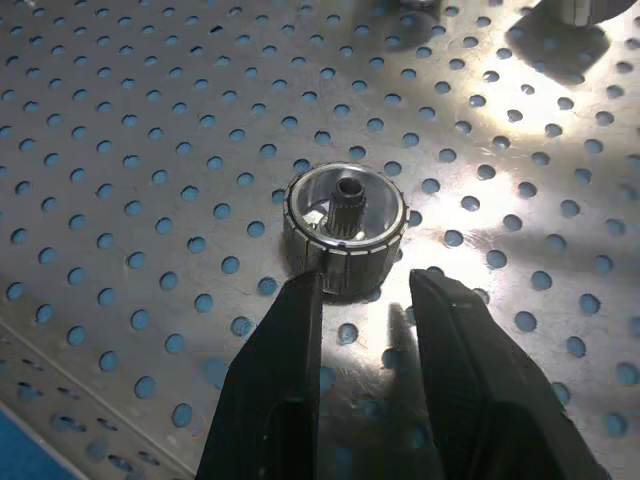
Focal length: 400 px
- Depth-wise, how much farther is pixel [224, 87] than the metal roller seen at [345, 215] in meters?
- 0.063 m.
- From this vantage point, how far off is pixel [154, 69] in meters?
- 0.169 m.
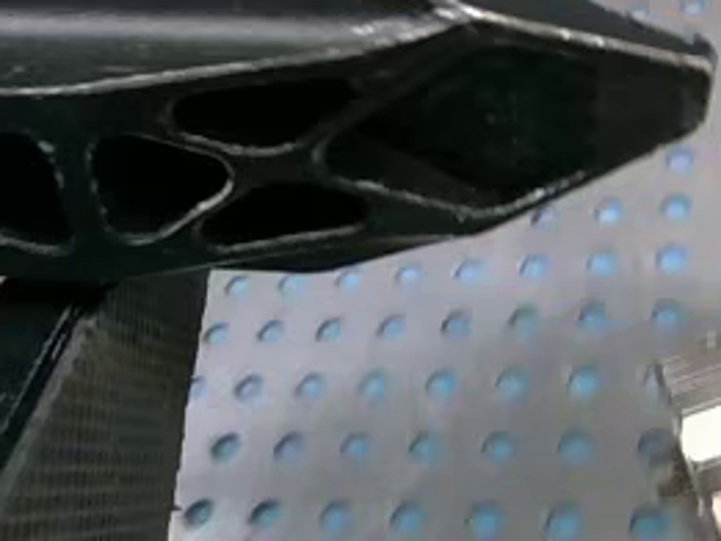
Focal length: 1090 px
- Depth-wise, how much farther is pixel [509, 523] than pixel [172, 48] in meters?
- 0.131 m.
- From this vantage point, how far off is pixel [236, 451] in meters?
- 0.234 m.
